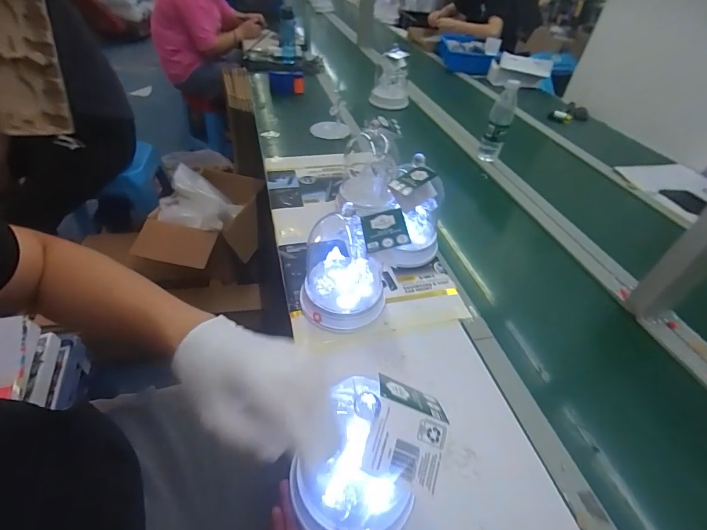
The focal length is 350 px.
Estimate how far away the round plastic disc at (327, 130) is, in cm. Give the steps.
Edges: (309, 130), (350, 130)
True size ≈ 13.6 cm
Apparent size = 350 - 309 = 41 px
Depth = focal length × true size / apparent size = 350 × 13.6 / 41 = 116.1 cm
